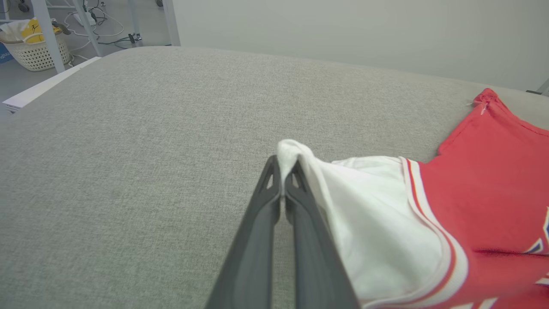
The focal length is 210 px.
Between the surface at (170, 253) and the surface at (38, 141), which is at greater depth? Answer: surface at (38, 141)
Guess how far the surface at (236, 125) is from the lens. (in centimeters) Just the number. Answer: 22.6
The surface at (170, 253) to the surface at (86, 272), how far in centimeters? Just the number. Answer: 5.2
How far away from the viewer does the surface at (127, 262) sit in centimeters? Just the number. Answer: 13.4
